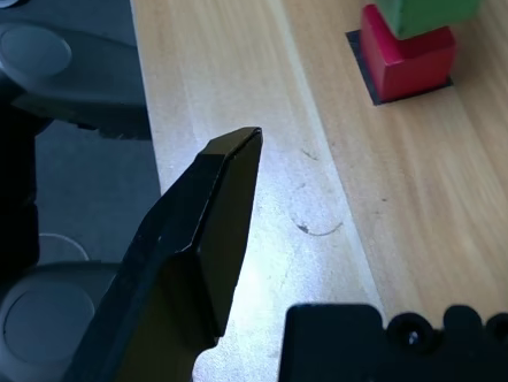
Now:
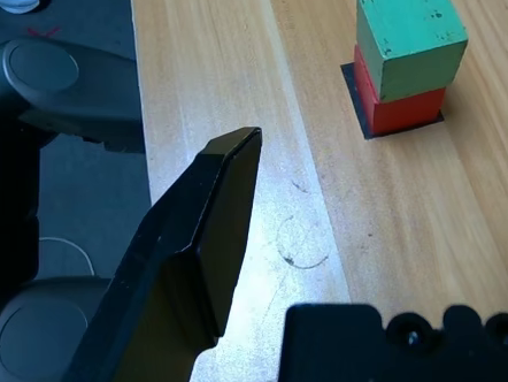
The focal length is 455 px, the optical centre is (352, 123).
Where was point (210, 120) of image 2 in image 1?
[215, 91]
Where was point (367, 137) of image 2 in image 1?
[376, 103]
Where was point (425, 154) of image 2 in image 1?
[436, 118]
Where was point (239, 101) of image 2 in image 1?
[244, 72]
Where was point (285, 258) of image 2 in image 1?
[299, 226]
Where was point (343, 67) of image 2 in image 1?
[348, 34]
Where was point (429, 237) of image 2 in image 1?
[444, 200]
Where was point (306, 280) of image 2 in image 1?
[321, 247]
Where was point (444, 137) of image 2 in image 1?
[454, 101]
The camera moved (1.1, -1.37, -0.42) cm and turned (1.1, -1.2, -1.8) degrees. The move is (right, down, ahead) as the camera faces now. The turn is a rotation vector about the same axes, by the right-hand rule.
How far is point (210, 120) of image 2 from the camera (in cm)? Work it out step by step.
In image 1: (215, 91)
Lens distortion: small
Without the rotation = (215, 91) rotated by (-1.1, 1.2, 1.8) degrees = (226, 96)
Disparity in y = 96 - 120 = -24 px
Pixels from centre = 96 - 123 = -27 px
Depth = (focal length × move down - pixels from centre × move ahead) / disparity = (455 × (-1.37) - (-27) × (-0.42)) / (-24) = (-623.35 - 11.34) / (-24) = -634.69 / (-24) = 26.4 cm
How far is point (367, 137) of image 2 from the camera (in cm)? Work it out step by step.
In image 1: (376, 103)
Lens distortion: small
Without the rotation = (376, 103) rotated by (-1.1, 1.2, 1.8) degrees = (386, 113)
Disparity in y = 113 - 137 = -24 px
Pixels from centre = 113 - 123 = -10 px
Depth = (focal length × move down - pixels from centre × move ahead) / disparity = (455 × (-1.37) - (-10) × (-0.42)) / (-24) = (-623.35 - 4.2) / (-24) = -627.55 / (-24) = 26.1 cm
